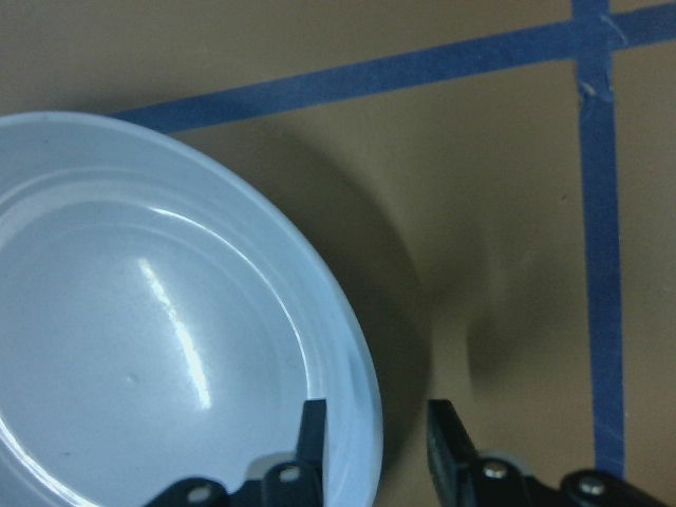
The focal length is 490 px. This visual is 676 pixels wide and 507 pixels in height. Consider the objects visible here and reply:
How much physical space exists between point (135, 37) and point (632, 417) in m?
0.206

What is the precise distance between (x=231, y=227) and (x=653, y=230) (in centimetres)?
13.1

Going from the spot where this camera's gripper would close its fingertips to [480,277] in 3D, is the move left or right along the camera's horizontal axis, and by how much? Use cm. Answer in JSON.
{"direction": "right", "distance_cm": 3.3}

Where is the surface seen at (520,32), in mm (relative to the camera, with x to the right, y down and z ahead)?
(50, -62, 138)

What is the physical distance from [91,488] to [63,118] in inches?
5.99

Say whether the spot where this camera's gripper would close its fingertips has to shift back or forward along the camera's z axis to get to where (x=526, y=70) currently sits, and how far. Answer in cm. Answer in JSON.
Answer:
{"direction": "back", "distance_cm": 1.9}

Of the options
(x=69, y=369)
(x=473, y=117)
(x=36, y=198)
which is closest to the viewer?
(x=473, y=117)

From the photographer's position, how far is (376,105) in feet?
0.492

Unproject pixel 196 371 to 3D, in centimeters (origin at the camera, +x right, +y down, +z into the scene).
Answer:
(-5.5, 4.5, 18.2)

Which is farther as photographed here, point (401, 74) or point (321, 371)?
point (321, 371)

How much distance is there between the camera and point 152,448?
194mm

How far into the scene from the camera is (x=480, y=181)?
5.93 inches

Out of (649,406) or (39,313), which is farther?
(39,313)

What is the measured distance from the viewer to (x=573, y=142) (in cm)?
14.3

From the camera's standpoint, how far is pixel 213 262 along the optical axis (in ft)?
0.551

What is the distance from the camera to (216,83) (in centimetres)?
15.7

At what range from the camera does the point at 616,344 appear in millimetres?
157

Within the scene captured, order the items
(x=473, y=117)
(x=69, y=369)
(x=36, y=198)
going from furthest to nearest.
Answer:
(x=69, y=369), (x=36, y=198), (x=473, y=117)

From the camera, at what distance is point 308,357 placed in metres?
0.170

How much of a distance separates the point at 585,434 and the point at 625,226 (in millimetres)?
73

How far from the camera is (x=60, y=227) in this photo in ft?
0.567

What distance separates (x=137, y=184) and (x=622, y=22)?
15.3cm

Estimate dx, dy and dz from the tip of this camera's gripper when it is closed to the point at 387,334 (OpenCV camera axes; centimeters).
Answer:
(0.4, -3.1, 0.9)

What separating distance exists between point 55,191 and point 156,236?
0.124ft

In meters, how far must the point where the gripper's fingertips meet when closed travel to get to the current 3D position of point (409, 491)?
0.042

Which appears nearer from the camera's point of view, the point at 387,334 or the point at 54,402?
the point at 387,334

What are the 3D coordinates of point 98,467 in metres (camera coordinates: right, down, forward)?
(-0.101, 0.090, 0.201)
